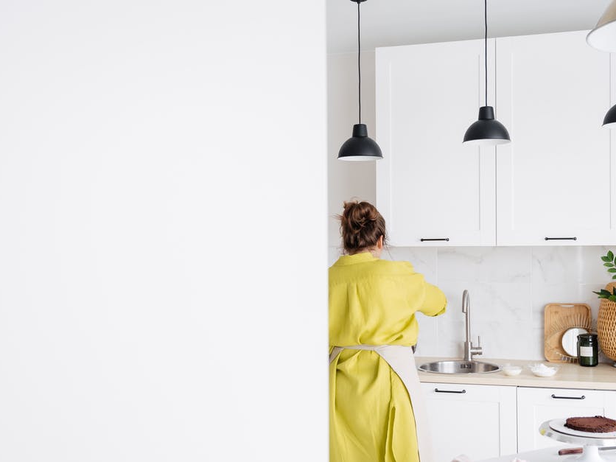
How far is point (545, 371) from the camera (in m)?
2.60
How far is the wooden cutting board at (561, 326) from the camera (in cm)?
294.5
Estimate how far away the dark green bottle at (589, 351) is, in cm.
277.3
